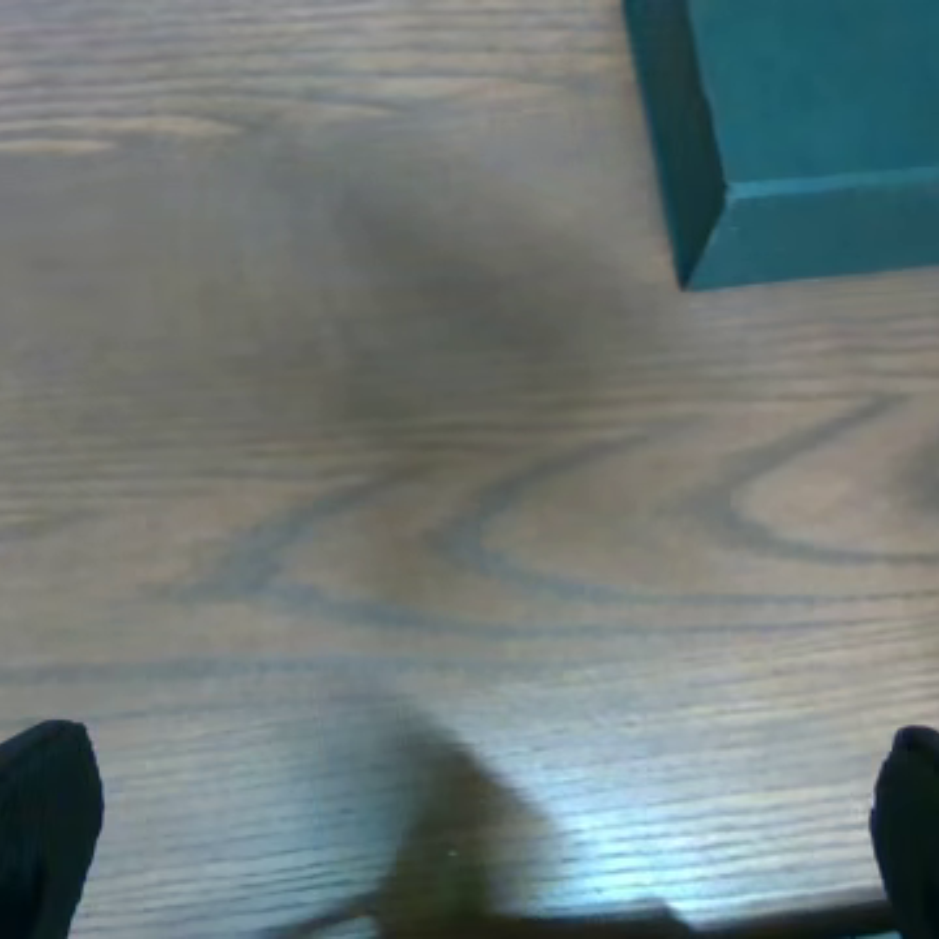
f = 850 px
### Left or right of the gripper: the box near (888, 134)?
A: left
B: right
B: right

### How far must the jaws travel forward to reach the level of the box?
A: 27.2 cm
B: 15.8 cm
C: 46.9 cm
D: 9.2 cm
A: 27.2 cm

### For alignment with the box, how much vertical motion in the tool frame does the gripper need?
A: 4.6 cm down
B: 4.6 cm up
B: 4.6 cm up

